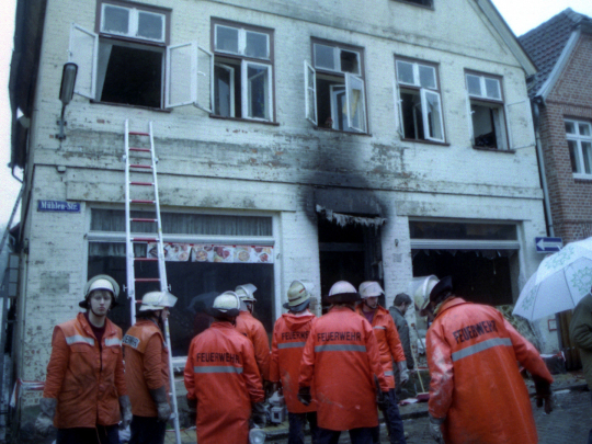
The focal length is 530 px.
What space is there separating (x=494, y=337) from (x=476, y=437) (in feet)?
2.07

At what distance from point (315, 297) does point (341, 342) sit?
178 inches

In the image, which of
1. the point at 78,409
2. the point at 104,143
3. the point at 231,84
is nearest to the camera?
the point at 78,409

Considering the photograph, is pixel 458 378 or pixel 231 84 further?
pixel 231 84

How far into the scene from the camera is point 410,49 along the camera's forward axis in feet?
36.1

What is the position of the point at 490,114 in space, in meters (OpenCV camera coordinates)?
(4.40, -2.43, 11.95)

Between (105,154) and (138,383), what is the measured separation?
4301 millimetres

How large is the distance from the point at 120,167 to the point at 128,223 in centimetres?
119

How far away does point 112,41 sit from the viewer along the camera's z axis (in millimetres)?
8595

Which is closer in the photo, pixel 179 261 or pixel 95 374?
pixel 95 374

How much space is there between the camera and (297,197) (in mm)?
9160

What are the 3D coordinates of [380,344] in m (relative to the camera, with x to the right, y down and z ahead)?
(0.89, 1.28, 5.54)

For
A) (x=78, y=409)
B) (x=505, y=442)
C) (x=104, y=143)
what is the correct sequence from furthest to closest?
(x=104, y=143) → (x=78, y=409) → (x=505, y=442)

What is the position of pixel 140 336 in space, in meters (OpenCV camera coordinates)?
(-1.37, 1.01, 4.76)

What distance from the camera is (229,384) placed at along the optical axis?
14.7 ft

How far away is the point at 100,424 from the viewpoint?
14.0 ft

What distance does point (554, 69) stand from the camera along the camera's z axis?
495 inches

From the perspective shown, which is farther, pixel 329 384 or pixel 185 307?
pixel 185 307

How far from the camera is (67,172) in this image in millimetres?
7718

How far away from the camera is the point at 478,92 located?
11.6m

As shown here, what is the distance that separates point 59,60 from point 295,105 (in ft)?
12.5

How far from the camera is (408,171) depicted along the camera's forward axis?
10219mm

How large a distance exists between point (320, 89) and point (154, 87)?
3.21 meters
